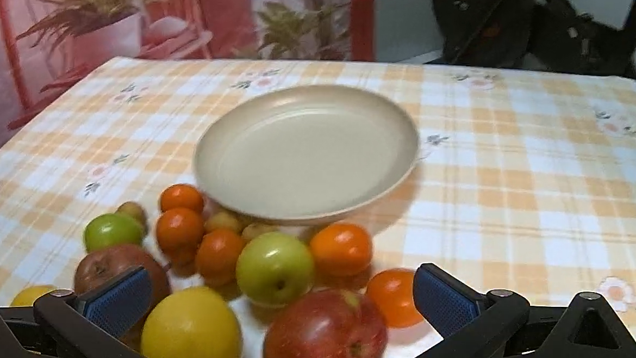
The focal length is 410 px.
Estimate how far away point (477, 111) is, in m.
0.391
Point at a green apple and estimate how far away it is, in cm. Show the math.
Position in the image: (274, 267)
Endpoints: (239, 287), (309, 250)
Span in pixels = sqrt((309 - 239)^2 + (287 - 250)^2) = 79 px
Real span ≈ 4.8 cm
Depth = focal length * real span / span in pixels = 410 * 4.8 / 79 = 24.9 cm
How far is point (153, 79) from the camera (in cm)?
58.1
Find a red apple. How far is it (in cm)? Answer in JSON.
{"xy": [332, 333], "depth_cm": 16.5}
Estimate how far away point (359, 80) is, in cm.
48.0
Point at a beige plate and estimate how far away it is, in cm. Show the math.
Position in the image: (311, 154)
Endpoints: (194, 169), (418, 141)
Span in pixels = sqrt((418 - 194)^2 + (169 - 141)^2) = 226 px
Real span ≈ 19.3 cm
Depth = focal length * real span / span in pixels = 410 * 19.3 / 226 = 35.0 cm
